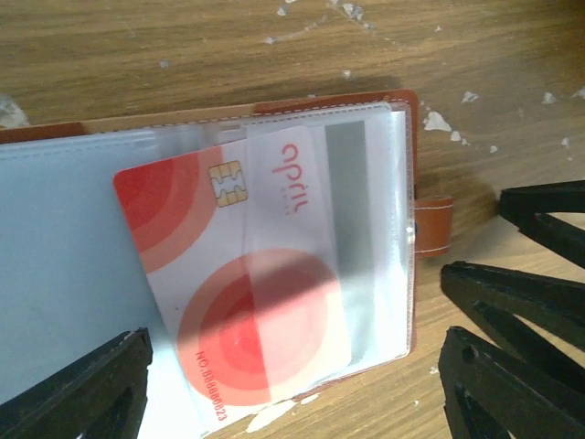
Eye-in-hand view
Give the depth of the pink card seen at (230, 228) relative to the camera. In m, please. 0.100
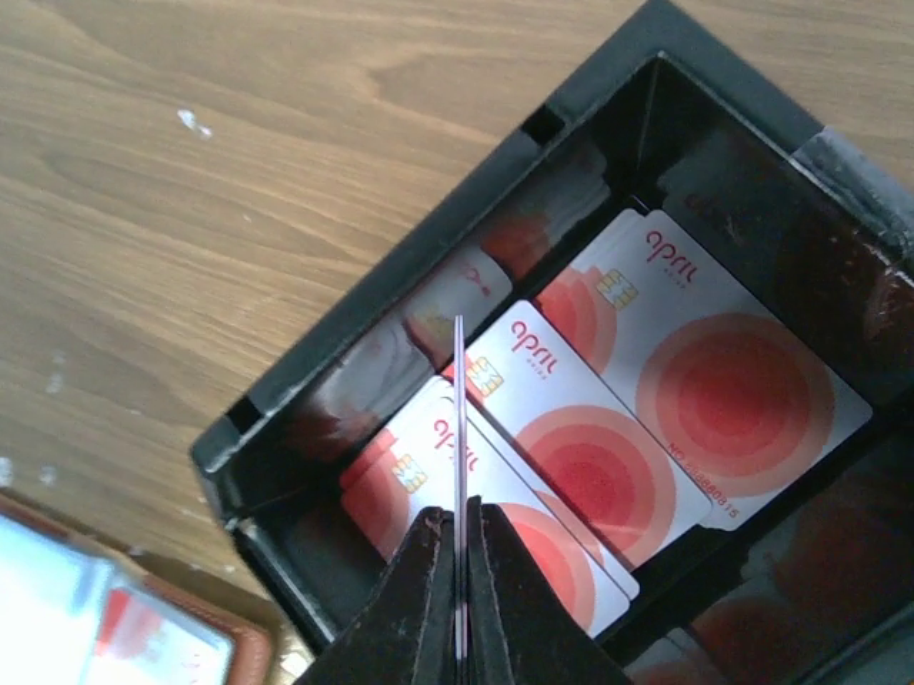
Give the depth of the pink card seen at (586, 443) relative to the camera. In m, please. 0.174
